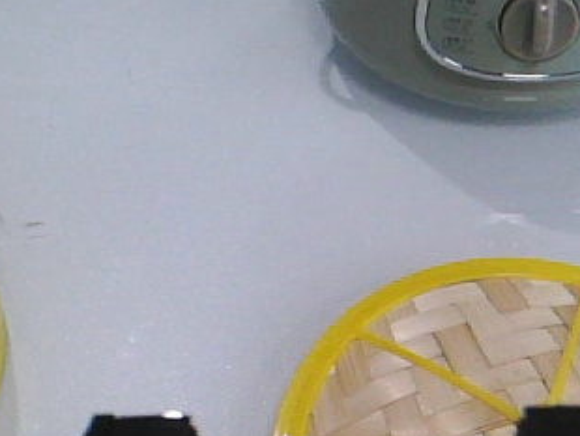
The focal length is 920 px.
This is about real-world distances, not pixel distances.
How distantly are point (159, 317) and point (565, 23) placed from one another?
0.252 m

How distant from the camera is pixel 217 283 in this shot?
47.3 cm

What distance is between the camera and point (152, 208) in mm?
512

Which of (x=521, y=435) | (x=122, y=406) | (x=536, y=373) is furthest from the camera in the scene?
(x=122, y=406)

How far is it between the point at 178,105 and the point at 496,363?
0.896 ft

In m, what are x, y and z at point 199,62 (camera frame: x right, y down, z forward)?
(-0.058, -0.100, 0.599)

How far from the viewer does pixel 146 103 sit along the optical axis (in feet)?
1.883

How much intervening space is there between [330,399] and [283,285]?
8.7 cm

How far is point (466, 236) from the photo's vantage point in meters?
0.486

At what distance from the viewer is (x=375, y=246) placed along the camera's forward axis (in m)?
0.485

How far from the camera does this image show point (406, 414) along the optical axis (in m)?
0.380

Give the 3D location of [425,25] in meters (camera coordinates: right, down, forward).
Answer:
(0.072, -0.102, 0.489)

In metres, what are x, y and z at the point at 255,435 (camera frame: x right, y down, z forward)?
(-0.015, 0.097, 0.412)

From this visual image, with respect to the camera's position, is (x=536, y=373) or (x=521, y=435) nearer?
(x=521, y=435)

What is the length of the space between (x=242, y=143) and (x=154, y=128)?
5.6 centimetres

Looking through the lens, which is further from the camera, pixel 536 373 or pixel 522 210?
pixel 522 210

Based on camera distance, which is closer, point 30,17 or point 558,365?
point 558,365

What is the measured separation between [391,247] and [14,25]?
31.9 centimetres

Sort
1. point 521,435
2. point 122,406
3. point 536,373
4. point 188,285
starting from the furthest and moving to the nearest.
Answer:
1. point 188,285
2. point 122,406
3. point 536,373
4. point 521,435

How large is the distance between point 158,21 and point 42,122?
11.8 cm

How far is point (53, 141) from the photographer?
55.5 cm

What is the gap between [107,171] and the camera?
53.5cm

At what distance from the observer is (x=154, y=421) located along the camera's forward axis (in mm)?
108
